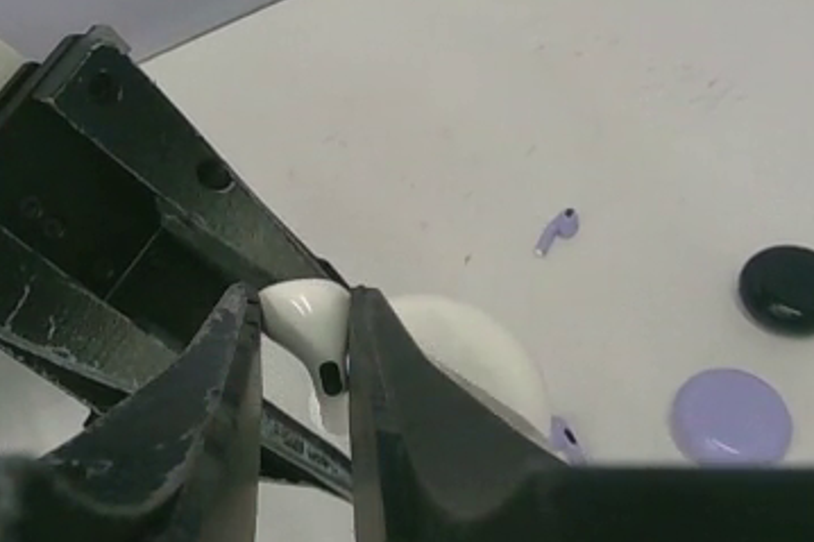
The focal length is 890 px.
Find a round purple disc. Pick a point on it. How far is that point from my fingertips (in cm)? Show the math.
Where the fingertips would meet: pixel (307, 308), depth ~ 14.9 cm
Round purple disc: pixel (728, 413), depth ~ 39.0 cm
Ahead = object depth - fingertip depth = 39.0 - 14.9 = 24.1 cm
Right of the fingertips ~ 18.5 cm
Down from the fingertips ~ 7.6 cm
Total distance = sqrt(ahead**2 + right**2 + down**2) = sqrt(24.1**2 + 18.5**2 + 7.6**2) = 31.3 cm
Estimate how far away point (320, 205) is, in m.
0.537
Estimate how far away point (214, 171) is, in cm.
21.2
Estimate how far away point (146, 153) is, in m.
0.207
